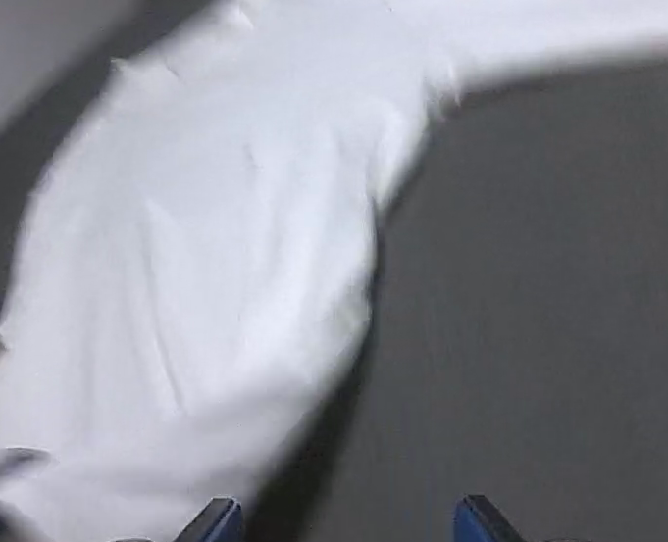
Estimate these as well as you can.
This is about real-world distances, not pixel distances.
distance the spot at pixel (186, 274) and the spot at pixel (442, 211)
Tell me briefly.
Around 18.2 cm.
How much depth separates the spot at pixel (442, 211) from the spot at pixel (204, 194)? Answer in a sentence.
The spot at pixel (204, 194) is 13.6 cm farther back.
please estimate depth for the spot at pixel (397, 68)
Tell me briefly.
Depth: 43.9 cm.
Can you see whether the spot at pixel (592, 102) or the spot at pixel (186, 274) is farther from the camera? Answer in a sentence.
The spot at pixel (186, 274) is further away.
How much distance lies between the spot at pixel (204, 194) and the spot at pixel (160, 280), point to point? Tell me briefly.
Approximately 6.8 cm.
